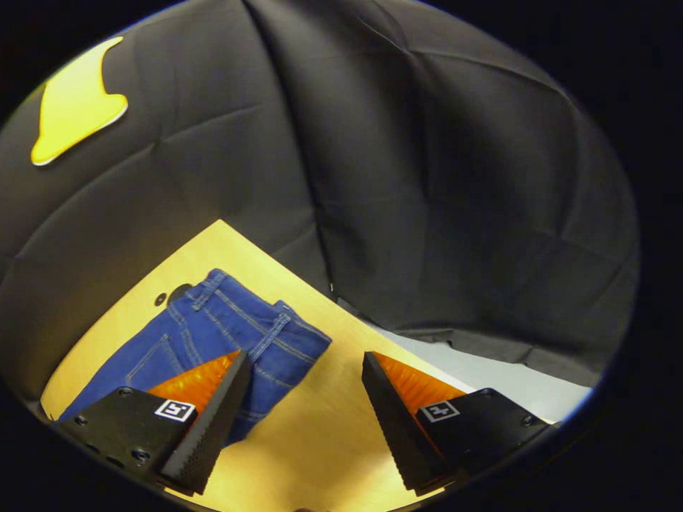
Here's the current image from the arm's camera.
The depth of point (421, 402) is 0.076 m.
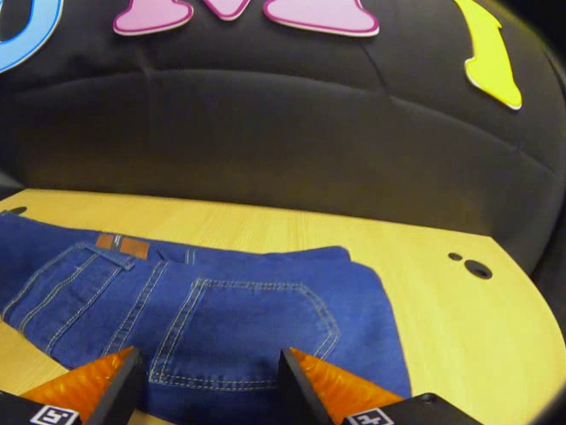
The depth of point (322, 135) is 0.414 m.
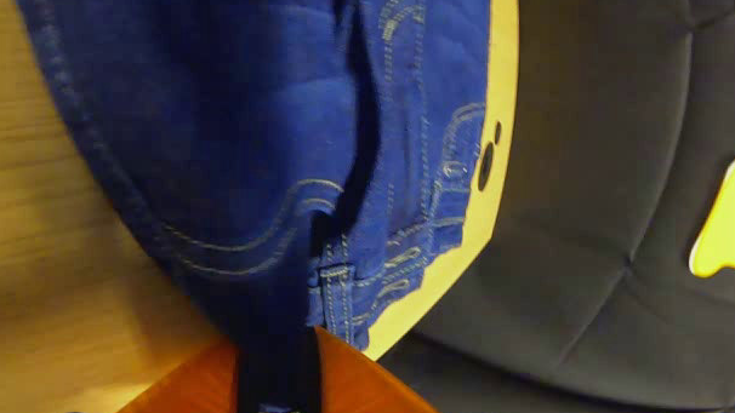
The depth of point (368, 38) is 0.127 m.
